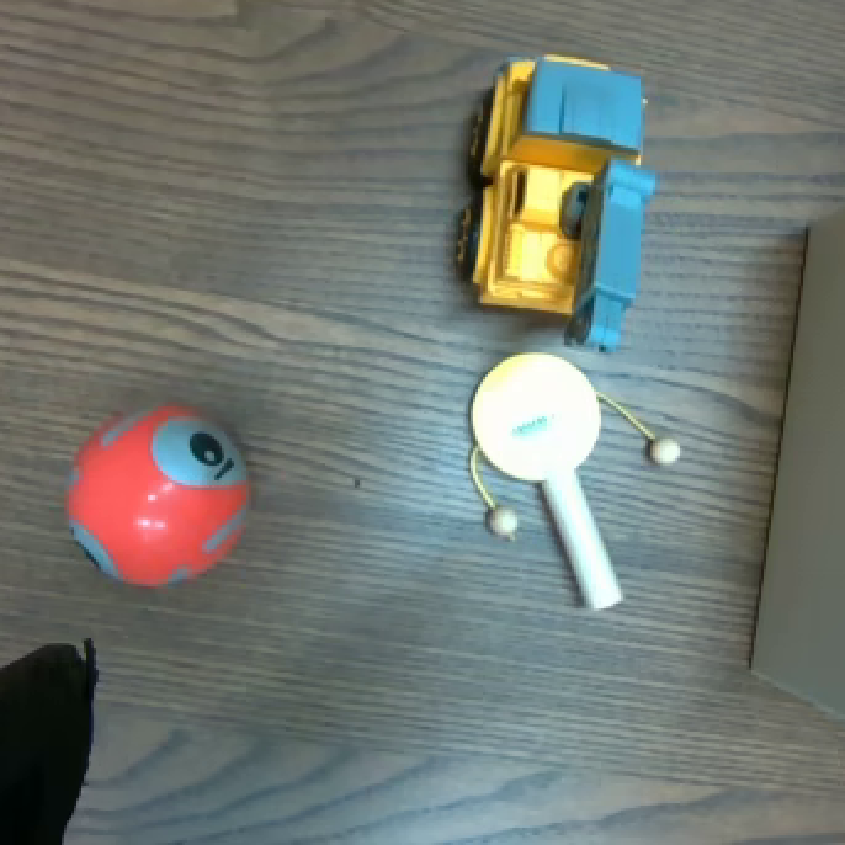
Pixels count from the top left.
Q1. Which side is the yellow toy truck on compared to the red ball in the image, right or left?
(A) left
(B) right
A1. B

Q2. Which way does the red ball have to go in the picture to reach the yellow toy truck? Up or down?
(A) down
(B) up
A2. B

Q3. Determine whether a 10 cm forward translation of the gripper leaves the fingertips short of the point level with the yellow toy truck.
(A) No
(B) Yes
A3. B

